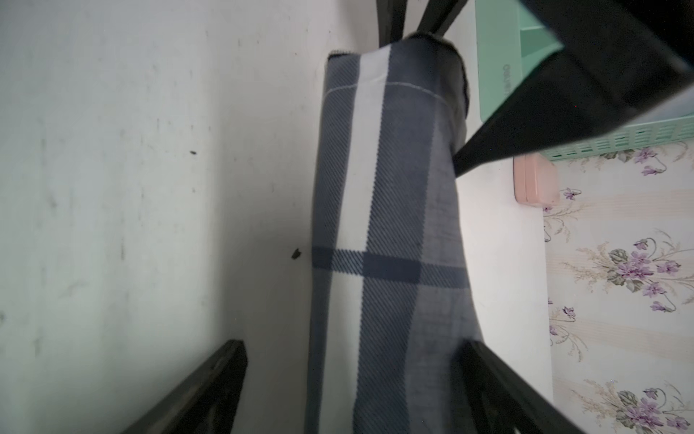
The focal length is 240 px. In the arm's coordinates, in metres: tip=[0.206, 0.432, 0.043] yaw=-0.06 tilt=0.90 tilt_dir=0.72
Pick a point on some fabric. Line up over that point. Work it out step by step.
Fabric: at (394, 318)
Where the gripper would land: (347, 355)
Offset right in the image ≈ 0.002 m
Offset up in the image ≈ 0.017 m
Image right, in the arm's axes = (cos(yaw), sin(yaw)) = (cos(-0.06), sin(-0.06)) = (0.998, -0.060)
Image up, in the arm's axes = (-sin(yaw), cos(yaw)) = (0.060, 0.998)
Move = offset right × image right + offset up × image up = 0.002 × (0.998, -0.060) + 0.017 × (0.060, 0.998) = (0.003, 0.017) m
Target = tip + move = (0.206, 0.432) + (0.003, 0.017) = (0.209, 0.449) m
Distance to move = √(0.003² + 0.017²) = 0.017 m
Lined up already (within 0.02 m)? 0.017 < 0.02, so yes
